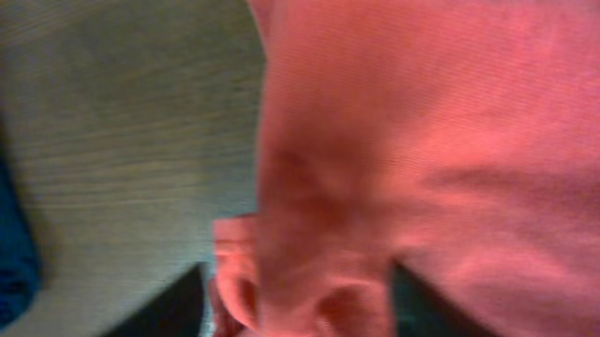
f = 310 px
The alignment correction needed for the cloth seen at (429,130) in the gripper's frame is four centimetres to the right and four centimetres up.
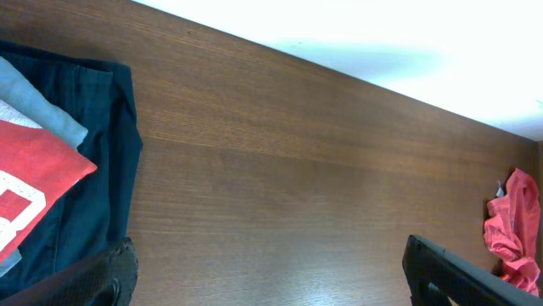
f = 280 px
The alignment correction needed for the dark navy garment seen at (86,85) in the gripper's frame is sixteen centimetres to the left and two centimetres up.
